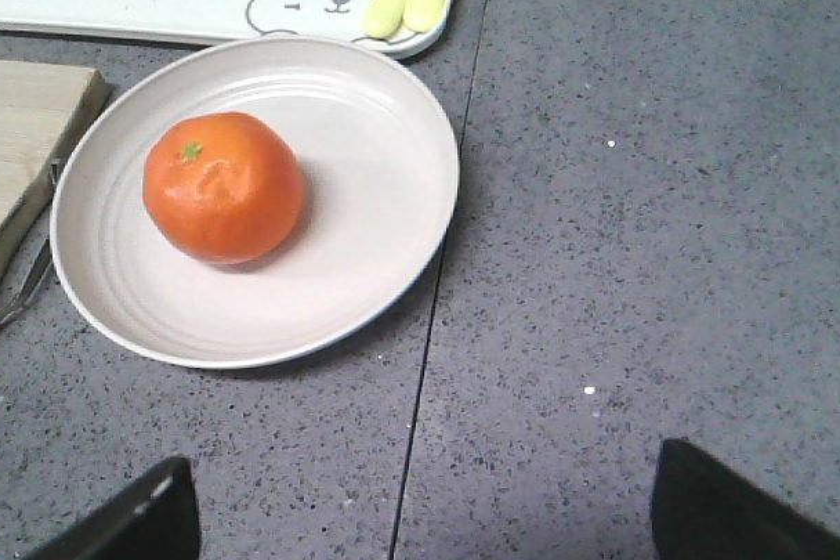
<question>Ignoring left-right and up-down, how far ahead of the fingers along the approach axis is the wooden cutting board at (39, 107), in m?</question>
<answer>0.309 metres</answer>
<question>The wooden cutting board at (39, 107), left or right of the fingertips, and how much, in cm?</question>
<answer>Left 21.7 centimetres</answer>
